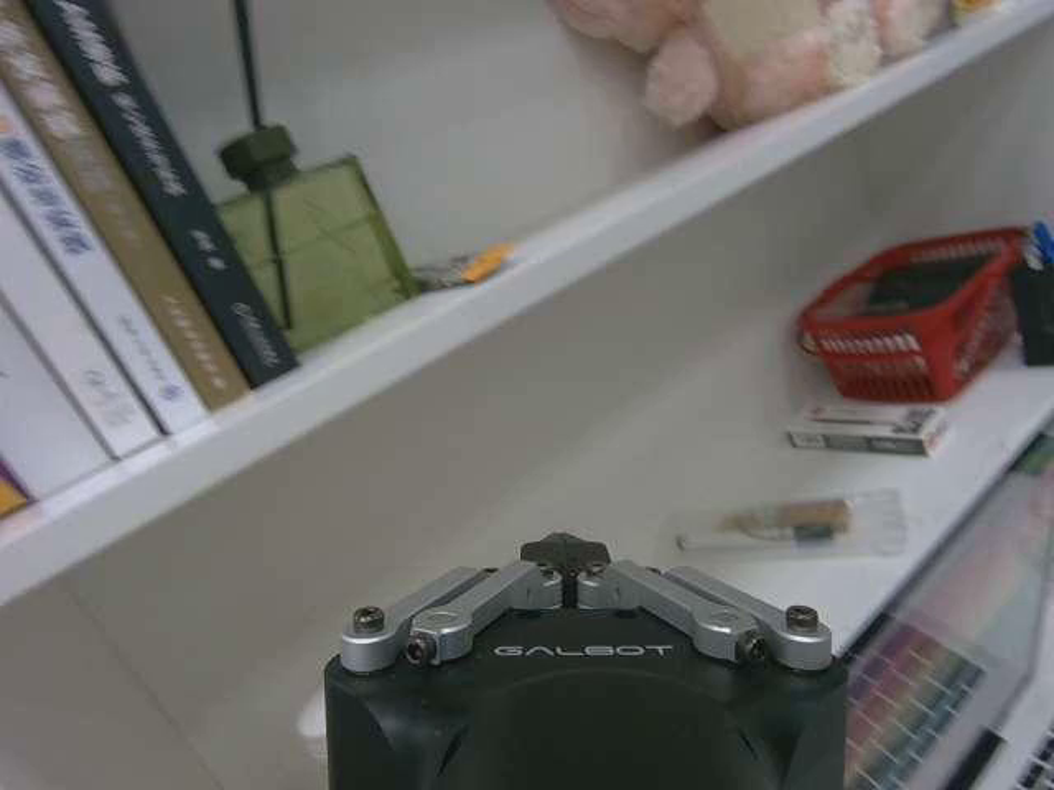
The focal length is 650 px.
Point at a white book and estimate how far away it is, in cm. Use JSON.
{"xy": [50, 206], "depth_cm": 26.9}
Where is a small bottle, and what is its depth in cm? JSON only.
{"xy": [313, 237], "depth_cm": 38.4}
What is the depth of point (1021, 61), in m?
0.637
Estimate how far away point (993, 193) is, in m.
0.695
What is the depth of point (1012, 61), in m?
0.643
